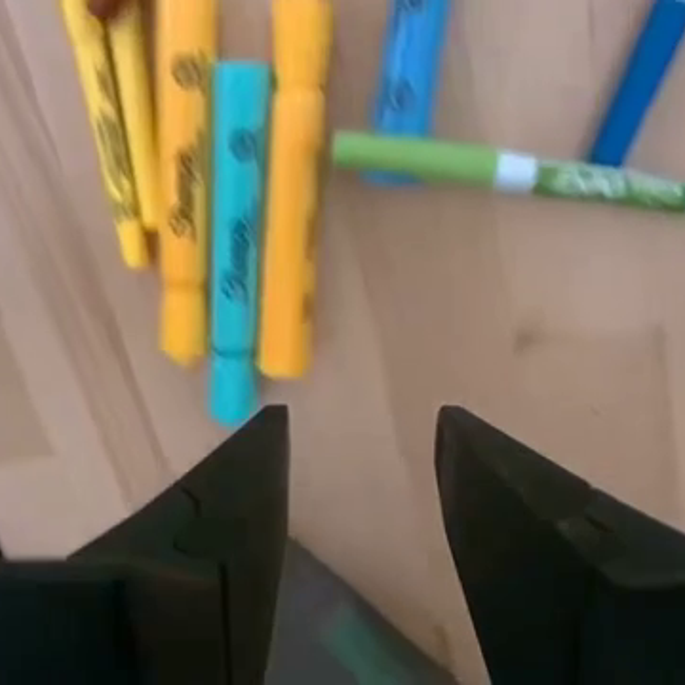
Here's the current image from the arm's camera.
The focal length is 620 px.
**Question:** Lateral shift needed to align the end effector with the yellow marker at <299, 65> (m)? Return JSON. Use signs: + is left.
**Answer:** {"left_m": 0.013}

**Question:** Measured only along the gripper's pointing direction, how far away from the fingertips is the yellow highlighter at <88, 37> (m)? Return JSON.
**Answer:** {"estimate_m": 0.125}

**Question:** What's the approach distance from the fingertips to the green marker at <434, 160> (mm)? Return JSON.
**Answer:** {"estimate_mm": 92}

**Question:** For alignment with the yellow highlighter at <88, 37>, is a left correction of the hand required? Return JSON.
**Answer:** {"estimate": true}

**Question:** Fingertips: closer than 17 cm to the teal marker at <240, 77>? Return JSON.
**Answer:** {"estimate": true}

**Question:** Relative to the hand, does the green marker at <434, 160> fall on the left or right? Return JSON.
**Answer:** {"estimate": "right"}

